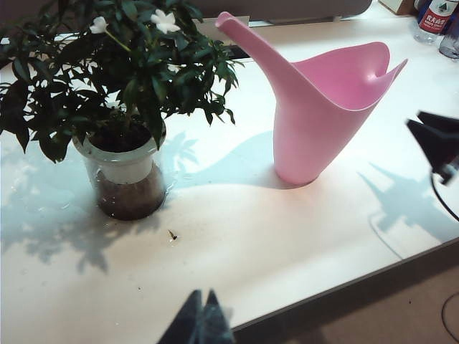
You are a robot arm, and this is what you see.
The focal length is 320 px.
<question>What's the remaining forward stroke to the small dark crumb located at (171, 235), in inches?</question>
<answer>About 12.0 in.</answer>
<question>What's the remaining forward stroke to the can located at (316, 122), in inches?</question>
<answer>About 13.4 in.</answer>
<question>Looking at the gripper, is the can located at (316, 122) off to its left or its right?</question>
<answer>Right.</answer>
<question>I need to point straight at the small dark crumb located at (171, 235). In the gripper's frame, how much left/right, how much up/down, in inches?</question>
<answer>Left by 3.4 in; down by 9.1 in.</answer>
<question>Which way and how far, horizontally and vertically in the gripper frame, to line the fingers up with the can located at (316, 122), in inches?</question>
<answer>Right by 4.4 in; down by 2.7 in.</answer>
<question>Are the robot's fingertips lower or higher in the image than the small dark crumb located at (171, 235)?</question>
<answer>Lower.</answer>
